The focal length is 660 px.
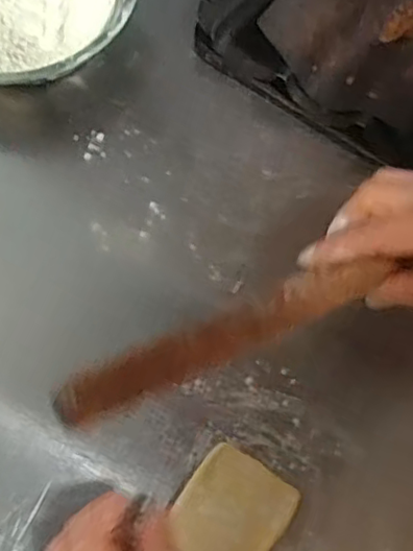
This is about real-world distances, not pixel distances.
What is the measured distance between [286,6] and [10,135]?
0.252 m

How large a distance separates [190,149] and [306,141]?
0.298 feet

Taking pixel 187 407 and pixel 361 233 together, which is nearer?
pixel 361 233

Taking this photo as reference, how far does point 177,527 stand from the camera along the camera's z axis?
412 millimetres

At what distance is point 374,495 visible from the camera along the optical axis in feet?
1.401

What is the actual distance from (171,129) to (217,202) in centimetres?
7.6

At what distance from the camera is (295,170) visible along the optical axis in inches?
20.05

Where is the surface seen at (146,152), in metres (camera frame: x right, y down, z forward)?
(-0.047, -0.097, 0.519)

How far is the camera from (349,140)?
50.9 centimetres

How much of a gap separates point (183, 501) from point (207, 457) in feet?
0.102

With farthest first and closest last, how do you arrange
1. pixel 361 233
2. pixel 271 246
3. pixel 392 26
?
pixel 392 26, pixel 271 246, pixel 361 233

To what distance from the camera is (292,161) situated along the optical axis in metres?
0.512

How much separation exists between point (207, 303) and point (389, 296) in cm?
14.0

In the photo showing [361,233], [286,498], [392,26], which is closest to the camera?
[361,233]

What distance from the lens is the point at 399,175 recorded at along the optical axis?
14.82 inches

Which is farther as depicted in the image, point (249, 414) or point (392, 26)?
point (392, 26)

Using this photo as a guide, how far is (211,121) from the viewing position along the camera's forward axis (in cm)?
53.8

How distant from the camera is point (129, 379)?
32.5 centimetres

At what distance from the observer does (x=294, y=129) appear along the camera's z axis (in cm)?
52.1

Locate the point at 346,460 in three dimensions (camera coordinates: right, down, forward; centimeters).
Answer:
(9.1, 12.1, 43.6)

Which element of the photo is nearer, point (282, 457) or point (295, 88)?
point (282, 457)

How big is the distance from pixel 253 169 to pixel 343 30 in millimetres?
136

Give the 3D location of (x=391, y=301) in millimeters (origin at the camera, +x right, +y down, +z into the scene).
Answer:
(106, 15, 383)
